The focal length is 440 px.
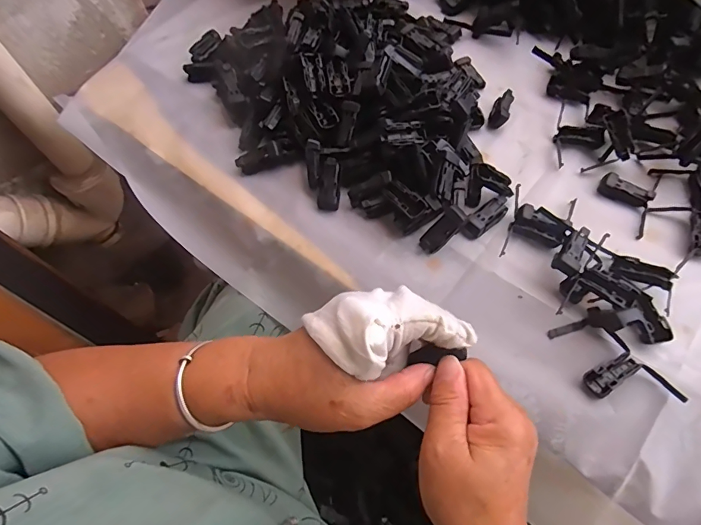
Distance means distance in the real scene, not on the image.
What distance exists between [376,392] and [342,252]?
18.6 centimetres

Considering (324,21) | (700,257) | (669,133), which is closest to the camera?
(700,257)

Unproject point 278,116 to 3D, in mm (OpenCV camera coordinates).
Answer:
(-76, -158, 480)

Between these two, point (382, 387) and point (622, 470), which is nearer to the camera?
point (382, 387)

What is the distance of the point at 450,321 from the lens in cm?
25.6

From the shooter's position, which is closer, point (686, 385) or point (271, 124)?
point (686, 385)

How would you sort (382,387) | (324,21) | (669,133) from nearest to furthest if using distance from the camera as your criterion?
(382,387)
(669,133)
(324,21)

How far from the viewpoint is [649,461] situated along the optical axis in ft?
1.00

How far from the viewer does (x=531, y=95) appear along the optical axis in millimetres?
493

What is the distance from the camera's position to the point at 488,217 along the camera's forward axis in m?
0.41

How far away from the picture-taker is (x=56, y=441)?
256mm

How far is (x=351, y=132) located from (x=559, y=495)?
37.1 centimetres

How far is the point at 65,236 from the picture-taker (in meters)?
0.68

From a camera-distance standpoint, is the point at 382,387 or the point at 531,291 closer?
the point at 382,387

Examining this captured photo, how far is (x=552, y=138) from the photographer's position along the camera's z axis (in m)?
0.46

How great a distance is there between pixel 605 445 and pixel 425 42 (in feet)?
1.40

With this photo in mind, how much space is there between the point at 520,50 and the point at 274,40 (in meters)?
0.29

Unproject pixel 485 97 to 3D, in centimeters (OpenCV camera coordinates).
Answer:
(15.4, -18.7, 49.2)

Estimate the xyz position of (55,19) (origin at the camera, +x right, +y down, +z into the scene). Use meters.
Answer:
(-0.360, -0.298, 0.565)

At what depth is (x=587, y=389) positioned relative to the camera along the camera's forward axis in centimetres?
33.6

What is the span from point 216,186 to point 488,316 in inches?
11.72

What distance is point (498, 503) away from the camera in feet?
0.72

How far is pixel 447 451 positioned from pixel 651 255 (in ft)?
0.96
